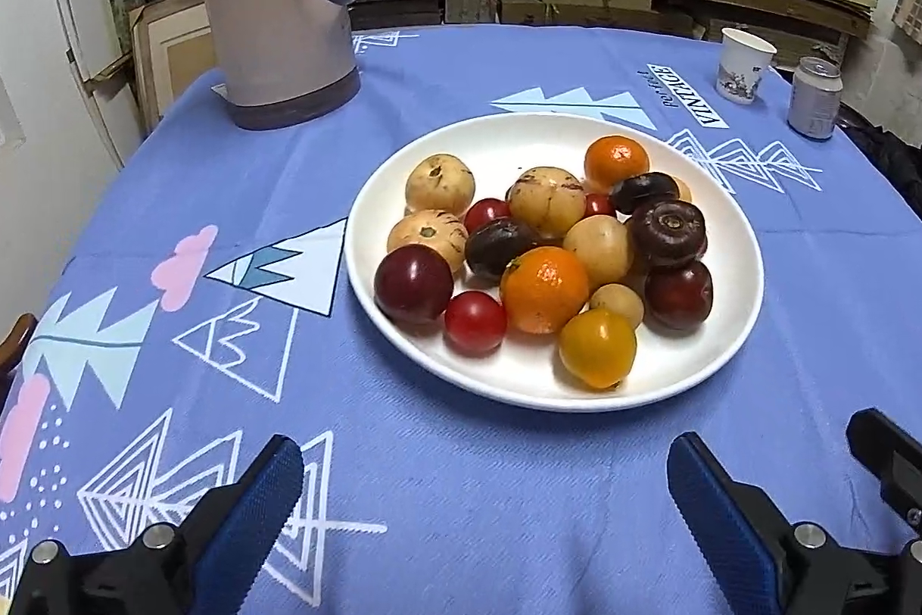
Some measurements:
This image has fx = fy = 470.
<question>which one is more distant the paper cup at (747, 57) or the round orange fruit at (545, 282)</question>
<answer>That would be the paper cup.</answer>
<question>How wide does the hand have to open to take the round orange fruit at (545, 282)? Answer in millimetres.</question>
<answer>It measures about 45 millimetres.</answer>
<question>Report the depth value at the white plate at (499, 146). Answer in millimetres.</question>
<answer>That's 352 millimetres.</answer>
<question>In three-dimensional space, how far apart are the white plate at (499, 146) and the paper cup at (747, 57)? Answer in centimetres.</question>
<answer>35.7 centimetres or so.</answer>
